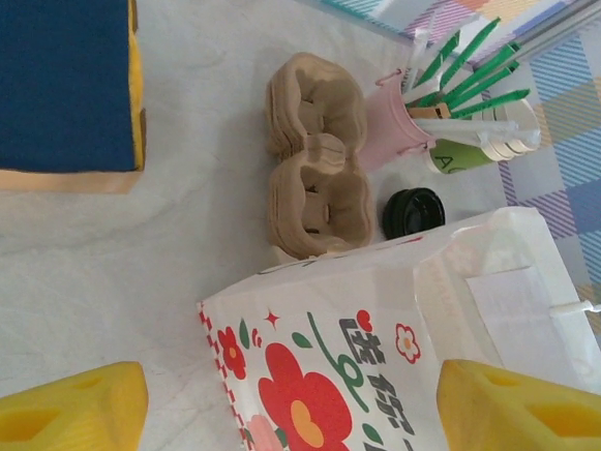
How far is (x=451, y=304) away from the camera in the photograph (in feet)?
1.007

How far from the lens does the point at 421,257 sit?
174 millimetres

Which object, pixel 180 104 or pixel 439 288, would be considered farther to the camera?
pixel 180 104

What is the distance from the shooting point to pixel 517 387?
76mm

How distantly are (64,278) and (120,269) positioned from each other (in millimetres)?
44

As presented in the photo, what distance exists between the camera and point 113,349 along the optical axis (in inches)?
13.01

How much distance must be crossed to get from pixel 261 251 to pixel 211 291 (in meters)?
0.072

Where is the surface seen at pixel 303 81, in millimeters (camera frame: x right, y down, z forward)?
(3, -156, 440)

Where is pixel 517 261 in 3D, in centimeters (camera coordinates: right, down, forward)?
(13.4, 2.2, 25.3)

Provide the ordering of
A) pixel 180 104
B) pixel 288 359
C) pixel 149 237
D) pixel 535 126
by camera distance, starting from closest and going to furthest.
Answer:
1. pixel 288 359
2. pixel 149 237
3. pixel 180 104
4. pixel 535 126

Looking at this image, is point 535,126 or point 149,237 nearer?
point 149,237

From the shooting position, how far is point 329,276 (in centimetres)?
21.9

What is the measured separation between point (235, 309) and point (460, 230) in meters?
0.189

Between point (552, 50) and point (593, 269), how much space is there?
41.7 cm

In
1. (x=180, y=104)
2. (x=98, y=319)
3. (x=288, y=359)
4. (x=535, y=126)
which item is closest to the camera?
(x=288, y=359)

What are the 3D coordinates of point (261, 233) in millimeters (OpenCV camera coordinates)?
(-43, 9, 444)

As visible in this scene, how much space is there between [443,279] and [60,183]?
0.302 meters

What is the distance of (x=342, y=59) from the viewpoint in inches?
23.56

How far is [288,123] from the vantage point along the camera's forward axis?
403mm

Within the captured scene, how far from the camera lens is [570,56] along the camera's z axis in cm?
76.0

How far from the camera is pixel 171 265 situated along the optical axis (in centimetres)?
37.6

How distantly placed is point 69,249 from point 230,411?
0.668 ft

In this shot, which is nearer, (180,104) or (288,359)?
(288,359)
